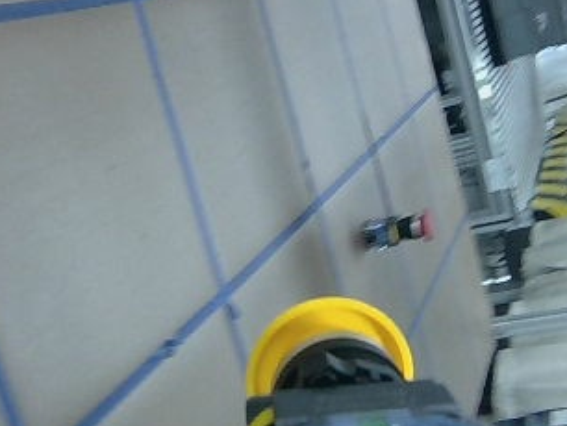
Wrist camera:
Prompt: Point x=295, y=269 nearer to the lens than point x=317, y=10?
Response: yep

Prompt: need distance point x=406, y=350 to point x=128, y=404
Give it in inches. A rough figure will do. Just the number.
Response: 18

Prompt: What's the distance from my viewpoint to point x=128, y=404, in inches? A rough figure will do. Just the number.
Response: 24

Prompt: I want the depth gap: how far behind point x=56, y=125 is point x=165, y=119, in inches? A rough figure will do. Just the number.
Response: 5

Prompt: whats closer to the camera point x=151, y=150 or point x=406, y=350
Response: point x=406, y=350

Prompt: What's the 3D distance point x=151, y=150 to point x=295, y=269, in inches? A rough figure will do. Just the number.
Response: 9

